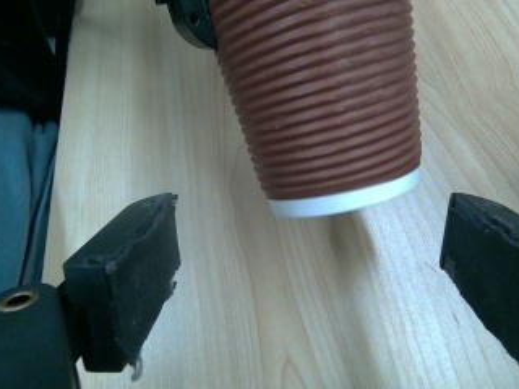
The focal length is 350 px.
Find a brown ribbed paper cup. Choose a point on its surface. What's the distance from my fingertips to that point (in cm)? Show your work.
Where the fingertips would meet: pixel (309, 214), depth ≈ 11.2 cm
Brown ribbed paper cup: pixel (317, 55), depth ≈ 10.7 cm
Forward = object depth - fingertip depth = 10.7 - 11.2 = -0.5 cm
Right of the fingertips ≈ 0.2 cm
Down from the fingertips ≈ -4.8 cm
Distance = √(forward² + right² + down²) = √((-0.5)² + 0.2² + (-4.8)²) = 4.8 cm
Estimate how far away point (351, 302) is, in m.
0.172
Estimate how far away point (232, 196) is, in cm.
20.7
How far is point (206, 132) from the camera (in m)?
0.232
